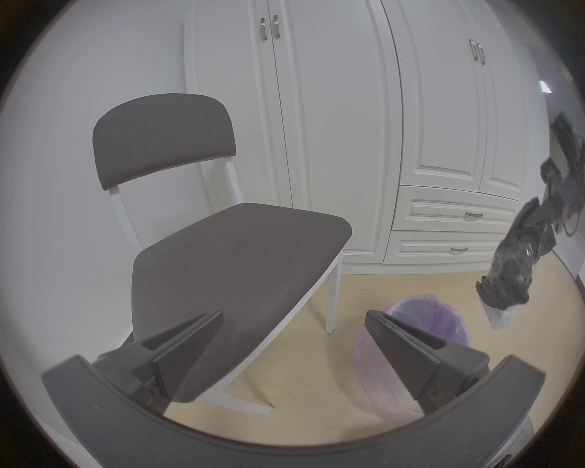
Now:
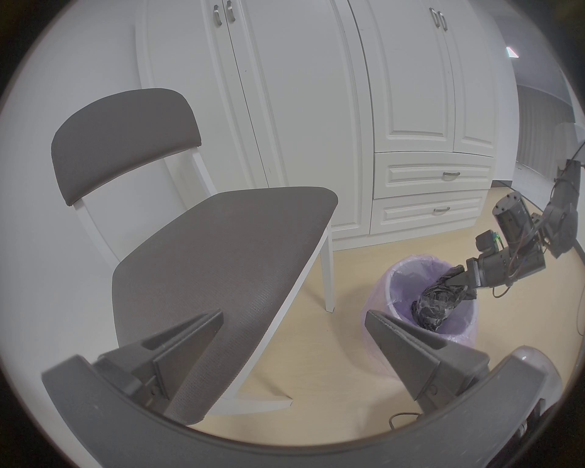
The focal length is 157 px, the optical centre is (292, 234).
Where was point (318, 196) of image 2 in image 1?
[334, 224]
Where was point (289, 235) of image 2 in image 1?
[299, 261]
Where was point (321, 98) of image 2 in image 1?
[353, 126]
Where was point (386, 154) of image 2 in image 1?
[410, 188]
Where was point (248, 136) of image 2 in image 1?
[280, 153]
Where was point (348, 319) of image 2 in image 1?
[345, 343]
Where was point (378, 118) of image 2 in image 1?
[406, 151]
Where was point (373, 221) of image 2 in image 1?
[388, 252]
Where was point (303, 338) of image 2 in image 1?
[298, 353]
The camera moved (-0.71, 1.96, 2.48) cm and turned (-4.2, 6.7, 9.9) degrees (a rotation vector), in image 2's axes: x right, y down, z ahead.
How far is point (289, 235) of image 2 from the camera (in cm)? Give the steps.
Match in image 1: (299, 261)
Lens distortion: small
Corrected for the turn = (299, 261) rotated by (4.2, -6.7, -9.9) degrees = (284, 249)
Parallax in y = 249 - 235 = 14 px
Pixels from centre = 249 - 234 = 15 px
Depth = (focal length · move down - pixels from centre · move ahead) / parallax = (157 · 1.96 - 15 · 2.48) / 14 = (307.72 - 37.2) / 14 = 270.52 / 14 = 19.3 cm
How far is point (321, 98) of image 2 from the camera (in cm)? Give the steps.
Match in image 1: (353, 126)
Lens distortion: too large to triangulate
Estimated depth ≈ 39.3 cm
